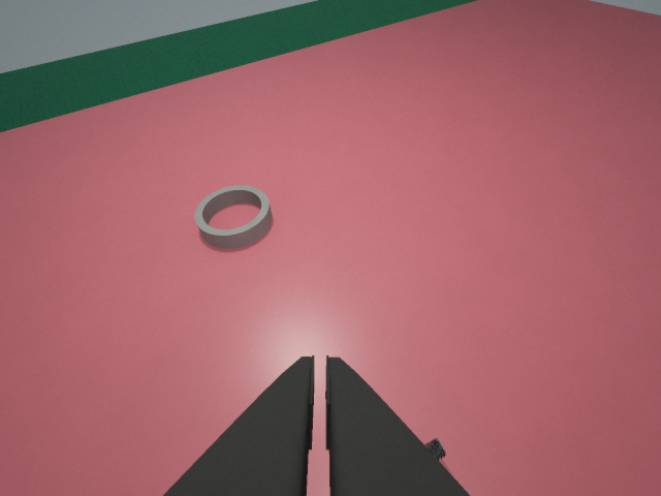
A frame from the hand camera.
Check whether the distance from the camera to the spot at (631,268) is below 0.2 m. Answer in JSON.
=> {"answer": false}
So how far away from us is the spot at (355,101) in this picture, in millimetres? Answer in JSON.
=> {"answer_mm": 675}
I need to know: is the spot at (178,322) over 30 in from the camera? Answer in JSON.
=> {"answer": false}
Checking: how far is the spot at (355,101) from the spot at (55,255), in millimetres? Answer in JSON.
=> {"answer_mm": 547}
